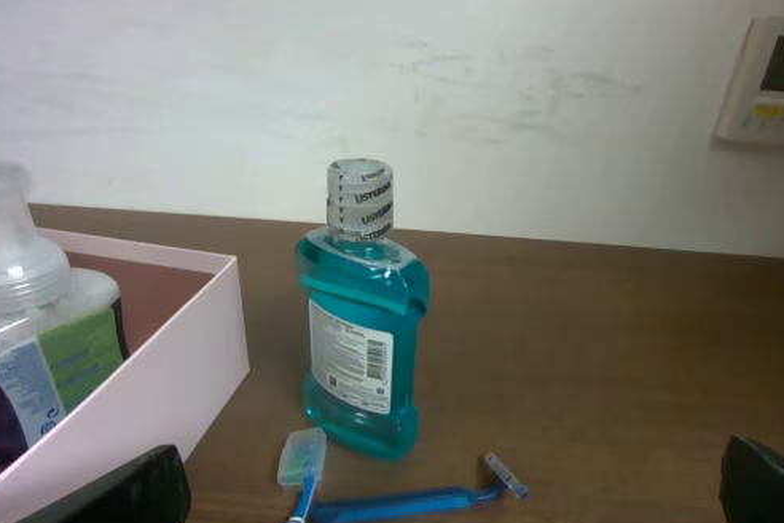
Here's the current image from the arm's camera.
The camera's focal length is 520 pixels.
In the tool frame, the blue razor at 332,514 is offset from the fingertips by 55 millimetres to the left, 151 millimetres down and 123 millimetres forward.
Counting only the direction the gripper points, the mouthwash at 364,278 is ahead of the jaw tips by 160 millimetres.
In this image, the toothbrush at 303,455 sits on the gripper's left.
Depth-wise, along the approach, the toothbrush at 303,455 lies in front of the fingers by 160 millimetres.
